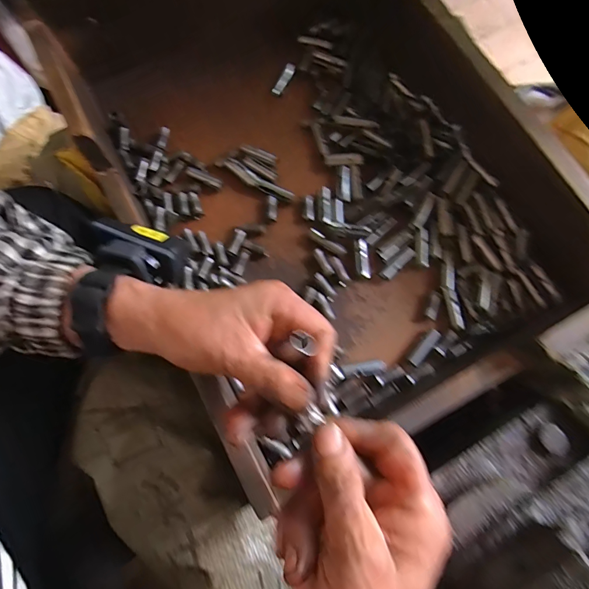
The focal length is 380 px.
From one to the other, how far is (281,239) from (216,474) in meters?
0.21

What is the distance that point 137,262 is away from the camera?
266 mm

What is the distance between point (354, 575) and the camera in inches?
6.80

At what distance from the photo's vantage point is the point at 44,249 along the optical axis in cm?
25.9

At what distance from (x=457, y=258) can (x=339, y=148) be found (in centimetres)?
15.7

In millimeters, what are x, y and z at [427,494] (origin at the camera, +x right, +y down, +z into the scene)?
(65, 98, 199)

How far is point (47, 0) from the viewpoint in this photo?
11.70 inches

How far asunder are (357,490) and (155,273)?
0.19 metres

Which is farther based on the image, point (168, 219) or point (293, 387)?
point (168, 219)

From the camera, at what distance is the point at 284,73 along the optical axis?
15.49 inches

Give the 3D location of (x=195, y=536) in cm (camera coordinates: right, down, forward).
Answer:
(-7.7, 18.6, 31.2)

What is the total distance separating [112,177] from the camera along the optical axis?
1.047 ft

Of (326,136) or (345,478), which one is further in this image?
(326,136)

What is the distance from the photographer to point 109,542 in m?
0.57

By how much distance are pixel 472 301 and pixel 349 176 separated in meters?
0.16

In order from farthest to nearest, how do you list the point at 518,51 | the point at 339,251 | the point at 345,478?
the point at 518,51, the point at 339,251, the point at 345,478

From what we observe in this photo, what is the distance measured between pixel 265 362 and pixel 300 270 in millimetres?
156

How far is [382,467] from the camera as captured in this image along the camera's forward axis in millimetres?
212

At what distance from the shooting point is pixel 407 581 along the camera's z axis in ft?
0.59

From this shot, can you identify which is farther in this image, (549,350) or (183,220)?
(183,220)

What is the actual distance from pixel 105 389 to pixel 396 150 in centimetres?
34.2

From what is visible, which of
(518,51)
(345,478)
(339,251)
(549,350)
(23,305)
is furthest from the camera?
(518,51)

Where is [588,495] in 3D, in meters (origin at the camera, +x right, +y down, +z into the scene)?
(0.203, 0.138, 0.281)
